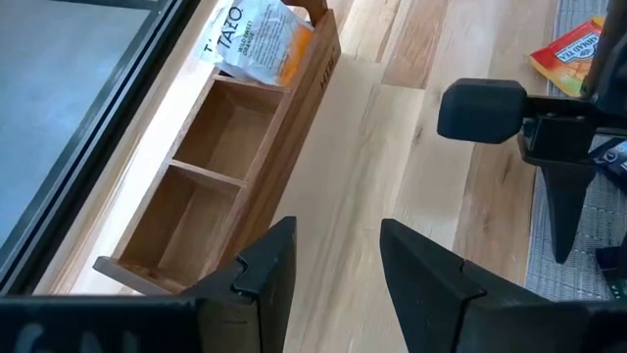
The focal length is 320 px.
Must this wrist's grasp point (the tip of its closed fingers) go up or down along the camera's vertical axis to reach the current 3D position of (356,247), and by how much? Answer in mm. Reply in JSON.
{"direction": "down", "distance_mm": 30}

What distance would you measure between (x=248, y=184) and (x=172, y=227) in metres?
0.086

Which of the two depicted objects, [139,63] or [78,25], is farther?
[78,25]

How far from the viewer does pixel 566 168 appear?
0.539 ft

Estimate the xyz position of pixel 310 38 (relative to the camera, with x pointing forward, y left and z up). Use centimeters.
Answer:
(25.5, 0.5, 11.3)

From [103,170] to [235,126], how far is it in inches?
5.70

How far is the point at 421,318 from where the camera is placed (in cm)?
7.6

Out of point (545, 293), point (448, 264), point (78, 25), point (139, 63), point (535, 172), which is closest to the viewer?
point (448, 264)

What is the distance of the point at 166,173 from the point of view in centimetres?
23.1

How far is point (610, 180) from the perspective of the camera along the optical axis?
0.205 meters

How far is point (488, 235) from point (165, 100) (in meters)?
0.318

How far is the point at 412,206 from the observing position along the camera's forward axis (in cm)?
23.0

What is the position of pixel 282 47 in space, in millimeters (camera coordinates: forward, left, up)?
(246, 26, 102)

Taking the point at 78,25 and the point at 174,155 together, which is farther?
the point at 78,25

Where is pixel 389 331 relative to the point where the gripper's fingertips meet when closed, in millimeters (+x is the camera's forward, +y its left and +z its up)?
(94, -37, -79)

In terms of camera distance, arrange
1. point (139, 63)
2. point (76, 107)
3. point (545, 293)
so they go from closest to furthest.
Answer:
point (545, 293) → point (139, 63) → point (76, 107)

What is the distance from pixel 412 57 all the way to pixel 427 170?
10.9cm

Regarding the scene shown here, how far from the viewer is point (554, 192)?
0.172m

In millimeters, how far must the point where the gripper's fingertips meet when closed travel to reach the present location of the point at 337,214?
131

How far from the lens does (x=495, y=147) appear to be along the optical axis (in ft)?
0.761

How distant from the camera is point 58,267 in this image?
0.278 metres

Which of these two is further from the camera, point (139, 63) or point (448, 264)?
point (139, 63)

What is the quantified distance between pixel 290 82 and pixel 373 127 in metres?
0.076

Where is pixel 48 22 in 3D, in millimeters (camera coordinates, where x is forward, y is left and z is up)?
(2185, 1859, 1092)

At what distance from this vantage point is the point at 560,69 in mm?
239

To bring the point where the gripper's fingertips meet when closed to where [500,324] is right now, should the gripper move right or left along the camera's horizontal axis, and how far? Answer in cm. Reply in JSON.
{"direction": "right", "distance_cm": 1.9}

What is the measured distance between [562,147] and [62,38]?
2785 millimetres
